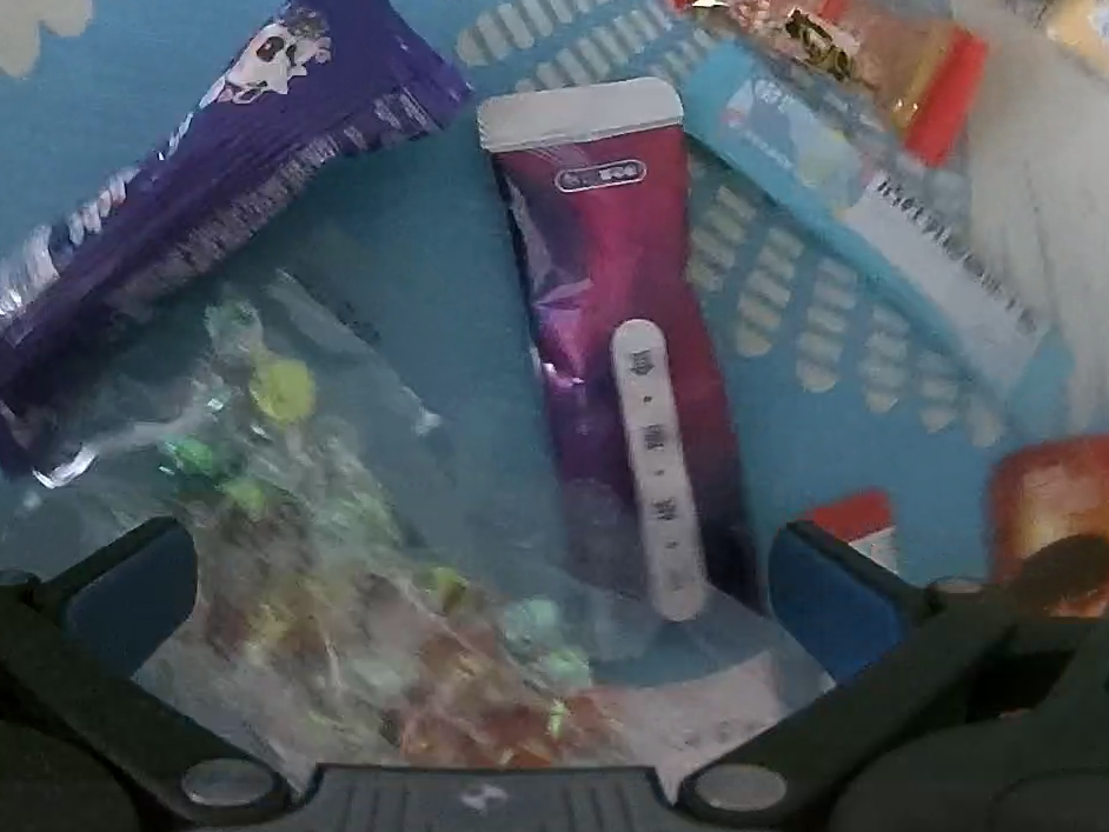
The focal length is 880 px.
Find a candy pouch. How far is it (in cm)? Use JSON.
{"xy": [588, 164], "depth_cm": 16.8}
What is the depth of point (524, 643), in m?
0.159
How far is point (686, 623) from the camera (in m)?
0.160
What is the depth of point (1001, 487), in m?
0.167
